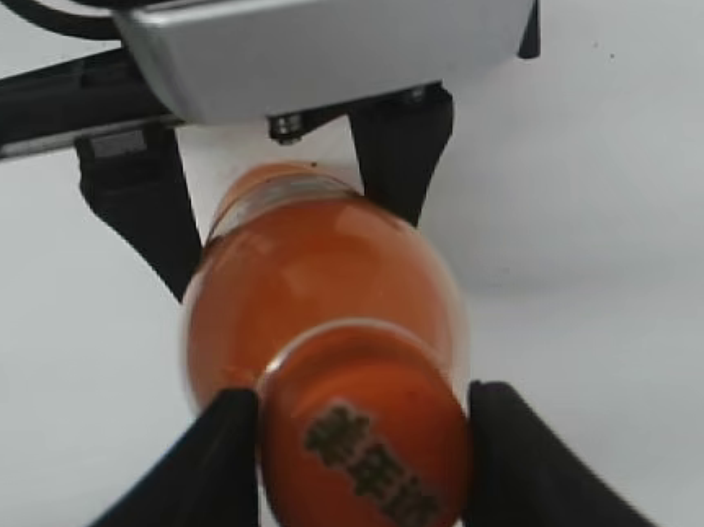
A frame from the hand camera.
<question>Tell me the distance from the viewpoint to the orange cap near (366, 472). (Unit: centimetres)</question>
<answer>~10.9 cm</answer>
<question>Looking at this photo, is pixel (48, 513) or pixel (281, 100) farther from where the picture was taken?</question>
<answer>pixel (48, 513)</answer>
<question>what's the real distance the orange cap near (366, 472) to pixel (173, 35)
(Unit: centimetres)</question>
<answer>~7.4 cm</answer>
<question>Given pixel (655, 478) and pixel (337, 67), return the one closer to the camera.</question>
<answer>pixel (337, 67)</answer>
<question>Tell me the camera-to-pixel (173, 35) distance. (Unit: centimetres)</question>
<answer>~12.9 cm</answer>
